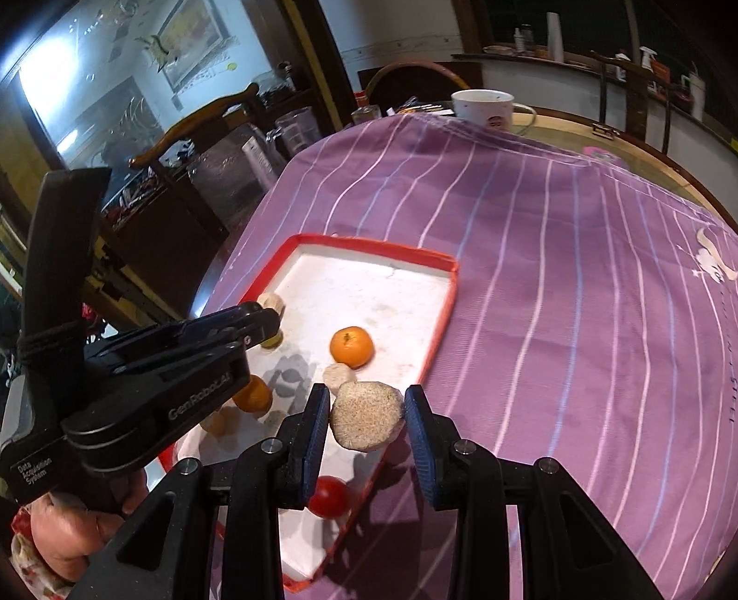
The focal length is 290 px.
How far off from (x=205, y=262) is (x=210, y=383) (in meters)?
1.216

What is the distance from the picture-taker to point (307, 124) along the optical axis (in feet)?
1.607

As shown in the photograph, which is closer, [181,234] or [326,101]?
[181,234]

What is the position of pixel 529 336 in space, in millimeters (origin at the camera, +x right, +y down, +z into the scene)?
(132, 28, 207)

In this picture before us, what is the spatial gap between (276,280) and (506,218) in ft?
0.912

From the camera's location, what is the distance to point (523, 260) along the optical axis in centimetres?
25.5

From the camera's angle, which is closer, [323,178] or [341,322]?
[341,322]

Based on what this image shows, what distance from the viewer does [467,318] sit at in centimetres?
23.2

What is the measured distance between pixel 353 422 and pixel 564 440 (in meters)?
0.163

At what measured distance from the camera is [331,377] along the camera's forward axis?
205 millimetres

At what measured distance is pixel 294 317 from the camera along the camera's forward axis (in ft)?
0.942

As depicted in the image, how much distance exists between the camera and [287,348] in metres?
0.265

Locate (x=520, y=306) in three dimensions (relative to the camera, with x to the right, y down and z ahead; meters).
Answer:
(0.133, 0.004, 0.225)

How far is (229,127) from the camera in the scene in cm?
61.9

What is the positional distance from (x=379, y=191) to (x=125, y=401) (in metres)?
0.351

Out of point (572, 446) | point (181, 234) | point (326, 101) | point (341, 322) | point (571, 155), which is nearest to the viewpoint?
point (572, 446)

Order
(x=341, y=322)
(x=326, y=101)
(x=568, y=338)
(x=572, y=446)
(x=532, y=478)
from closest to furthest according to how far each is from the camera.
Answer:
(x=532, y=478) < (x=572, y=446) < (x=568, y=338) < (x=341, y=322) < (x=326, y=101)

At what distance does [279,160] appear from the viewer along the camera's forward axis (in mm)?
507

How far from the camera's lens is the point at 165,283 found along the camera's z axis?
99.8 cm

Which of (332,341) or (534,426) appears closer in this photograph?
(534,426)

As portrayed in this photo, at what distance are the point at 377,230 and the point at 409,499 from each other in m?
0.270

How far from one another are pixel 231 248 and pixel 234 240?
0.083ft

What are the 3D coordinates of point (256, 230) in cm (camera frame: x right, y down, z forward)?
(-16.6, -10.5, 39.4)
